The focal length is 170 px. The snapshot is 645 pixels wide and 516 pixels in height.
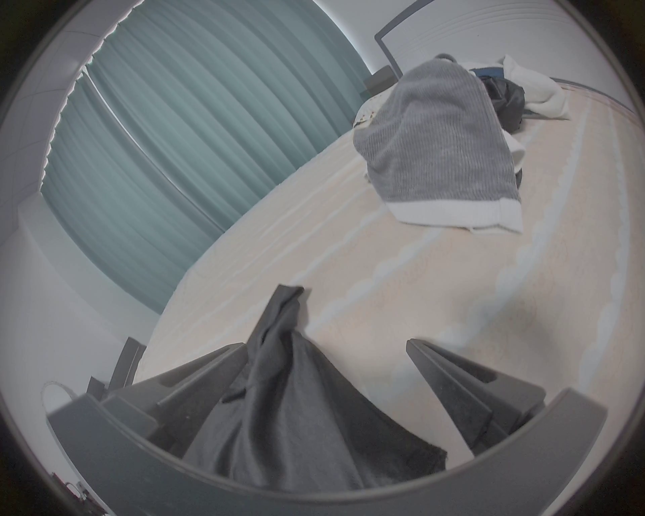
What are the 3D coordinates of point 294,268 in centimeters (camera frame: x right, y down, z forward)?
(-3.7, 1.4, 23.2)

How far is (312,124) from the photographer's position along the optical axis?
3.580ft

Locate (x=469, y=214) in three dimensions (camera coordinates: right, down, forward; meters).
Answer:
(0.119, -0.035, 0.112)

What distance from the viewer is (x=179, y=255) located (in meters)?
1.400

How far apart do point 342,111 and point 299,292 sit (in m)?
1.485

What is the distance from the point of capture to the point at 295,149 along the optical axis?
3.804ft

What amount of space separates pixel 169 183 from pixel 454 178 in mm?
1718

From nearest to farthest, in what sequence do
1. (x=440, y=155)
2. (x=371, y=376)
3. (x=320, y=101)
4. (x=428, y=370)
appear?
(x=428, y=370), (x=371, y=376), (x=440, y=155), (x=320, y=101)

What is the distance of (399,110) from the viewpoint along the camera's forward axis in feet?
0.489

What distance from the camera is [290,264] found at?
0.246 metres

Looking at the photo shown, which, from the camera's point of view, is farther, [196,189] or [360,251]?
[196,189]

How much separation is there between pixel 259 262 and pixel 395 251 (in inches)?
10.17

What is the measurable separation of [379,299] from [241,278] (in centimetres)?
28.8

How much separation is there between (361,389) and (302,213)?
1.070 ft

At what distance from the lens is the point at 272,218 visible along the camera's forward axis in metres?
0.493

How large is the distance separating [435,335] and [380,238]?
0.109m

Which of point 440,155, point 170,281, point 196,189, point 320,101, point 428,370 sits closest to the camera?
point 428,370

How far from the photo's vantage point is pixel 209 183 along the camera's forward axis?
1142mm

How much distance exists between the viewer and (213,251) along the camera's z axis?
34.50 inches

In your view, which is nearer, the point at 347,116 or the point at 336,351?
the point at 336,351

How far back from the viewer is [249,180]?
1203 millimetres

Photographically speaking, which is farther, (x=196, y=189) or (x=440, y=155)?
(x=196, y=189)

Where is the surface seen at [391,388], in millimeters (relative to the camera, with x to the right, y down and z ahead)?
(41, 77, 84)
